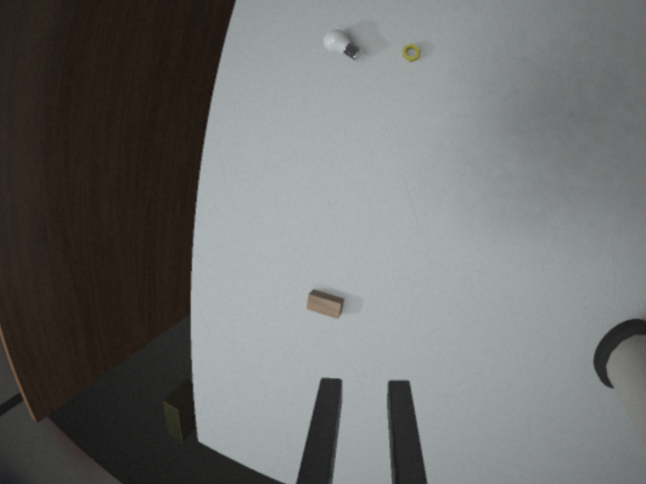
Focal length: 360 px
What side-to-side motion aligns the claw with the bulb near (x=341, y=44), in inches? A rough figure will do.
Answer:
1 inch left
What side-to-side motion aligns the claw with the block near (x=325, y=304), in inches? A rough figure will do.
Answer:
2 inches left
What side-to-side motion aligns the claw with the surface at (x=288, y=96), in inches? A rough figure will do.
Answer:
3 inches left
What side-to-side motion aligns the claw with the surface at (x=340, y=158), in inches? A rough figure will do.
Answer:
1 inch left
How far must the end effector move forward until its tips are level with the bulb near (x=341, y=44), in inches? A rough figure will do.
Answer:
9 inches
